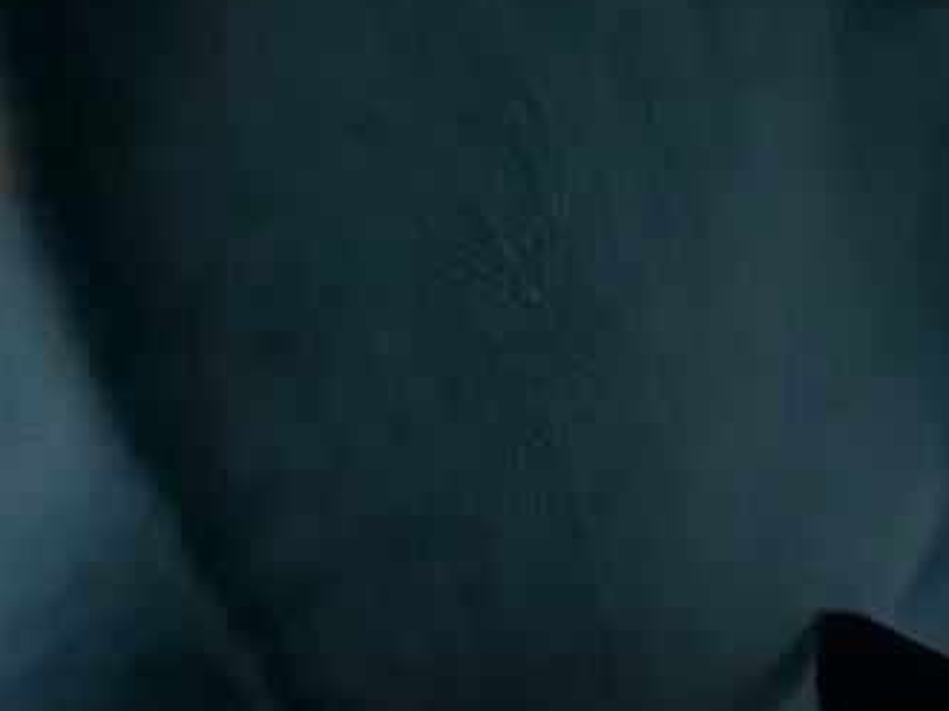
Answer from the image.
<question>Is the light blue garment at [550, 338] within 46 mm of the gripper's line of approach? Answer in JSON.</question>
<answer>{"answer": true}</answer>
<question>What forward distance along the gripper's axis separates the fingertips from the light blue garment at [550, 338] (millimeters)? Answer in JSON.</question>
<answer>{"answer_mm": 29}</answer>
